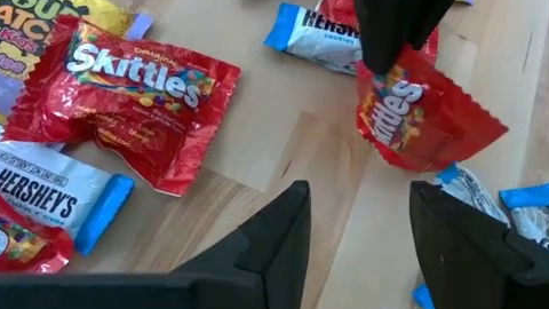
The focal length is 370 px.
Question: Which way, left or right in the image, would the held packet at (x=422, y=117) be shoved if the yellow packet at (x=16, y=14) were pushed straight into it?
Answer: right

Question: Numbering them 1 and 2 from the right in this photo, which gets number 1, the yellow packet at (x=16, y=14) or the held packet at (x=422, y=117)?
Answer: the held packet

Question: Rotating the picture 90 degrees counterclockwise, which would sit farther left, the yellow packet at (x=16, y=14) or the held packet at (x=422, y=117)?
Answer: the yellow packet

